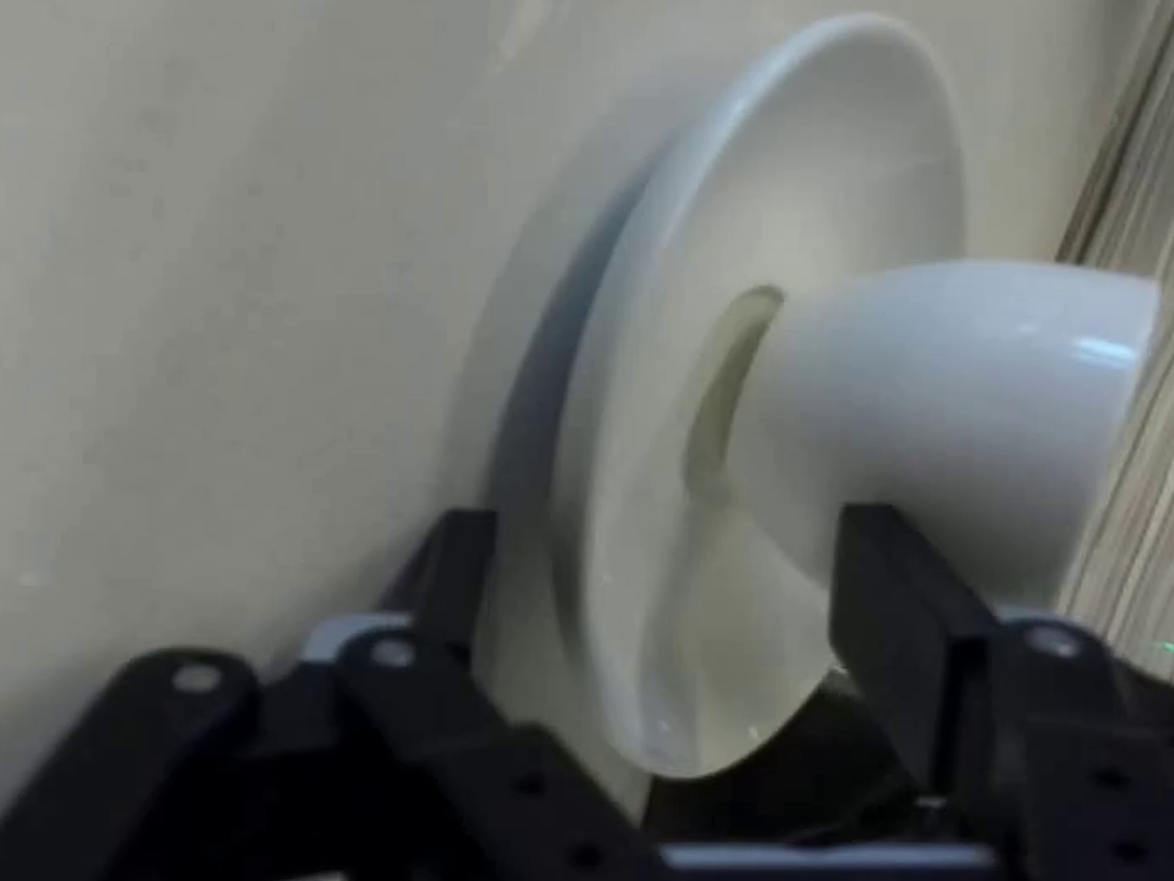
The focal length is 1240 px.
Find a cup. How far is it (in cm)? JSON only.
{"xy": [948, 395], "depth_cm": 16.6}
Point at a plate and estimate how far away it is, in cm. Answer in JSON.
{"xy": [658, 530], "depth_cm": 20.0}
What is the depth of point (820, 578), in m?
0.19
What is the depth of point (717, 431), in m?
0.20
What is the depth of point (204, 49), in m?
0.12
